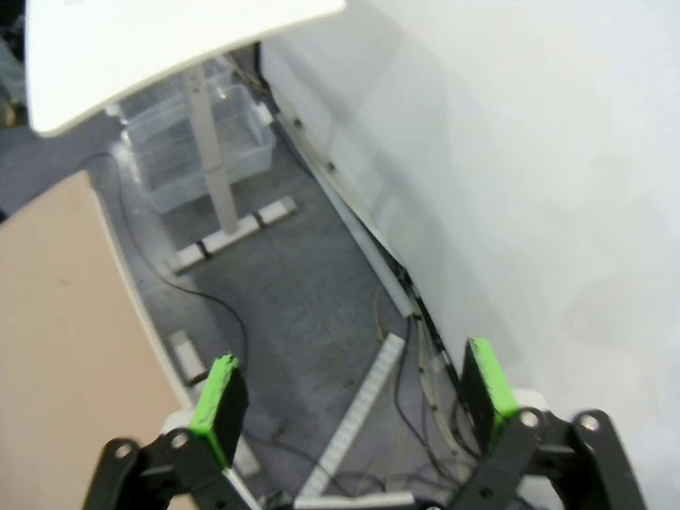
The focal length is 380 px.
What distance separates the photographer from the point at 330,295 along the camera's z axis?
3.987 ft

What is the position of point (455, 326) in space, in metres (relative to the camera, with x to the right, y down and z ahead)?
(0.328, 0.184, 1.062)

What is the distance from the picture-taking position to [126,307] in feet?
1.209

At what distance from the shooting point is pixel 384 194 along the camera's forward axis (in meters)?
1.130

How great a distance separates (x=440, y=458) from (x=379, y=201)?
81.9cm

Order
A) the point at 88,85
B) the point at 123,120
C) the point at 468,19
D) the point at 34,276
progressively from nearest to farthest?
the point at 34,276
the point at 88,85
the point at 468,19
the point at 123,120

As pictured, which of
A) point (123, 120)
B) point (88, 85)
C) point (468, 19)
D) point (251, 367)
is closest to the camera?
point (88, 85)

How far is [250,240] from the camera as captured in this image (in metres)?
1.254

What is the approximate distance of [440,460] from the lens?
41.30 inches

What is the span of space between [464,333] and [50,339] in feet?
3.183

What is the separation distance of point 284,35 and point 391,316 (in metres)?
1.070

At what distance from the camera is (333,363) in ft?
3.729

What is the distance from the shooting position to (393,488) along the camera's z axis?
1.002 metres

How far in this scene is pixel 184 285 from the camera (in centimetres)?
117.7

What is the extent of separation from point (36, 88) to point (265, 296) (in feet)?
2.893

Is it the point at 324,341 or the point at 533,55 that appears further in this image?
the point at 324,341

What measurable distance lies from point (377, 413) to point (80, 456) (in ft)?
2.964

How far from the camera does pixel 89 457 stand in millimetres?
305

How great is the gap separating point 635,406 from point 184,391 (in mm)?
792

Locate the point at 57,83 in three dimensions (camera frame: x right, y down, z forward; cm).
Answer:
(-47.7, -30.2, 47.1)

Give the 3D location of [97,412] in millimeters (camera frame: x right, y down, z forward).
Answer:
(-255, 158, 325)

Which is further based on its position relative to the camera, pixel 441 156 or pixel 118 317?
pixel 441 156

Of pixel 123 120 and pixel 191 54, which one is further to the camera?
pixel 123 120
